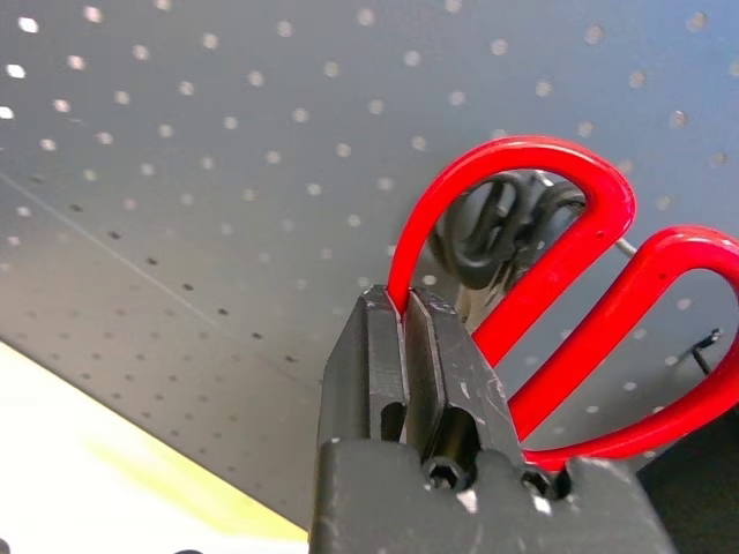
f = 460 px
Question: Along the viewing direction, how far away is the red-handled metal scissors located at 540,285?
Answer: 11.0 centimeters

Question: What's the extra depth of the spot at 53,169 beyond the spot at 380,55?
Answer: 5.3 centimeters

Question: Which is farther away in this picture, the spot at 57,217 or the spot at 519,207?
Answer: the spot at 57,217

Question: Range to the spot at 691,277?
Answer: 20.5 centimeters

Question: Camera distance of the spot at 695,95?
Answer: 17.1 centimeters

Question: please estimate depth for the spot at 357,110
Answer: 19.4 centimeters

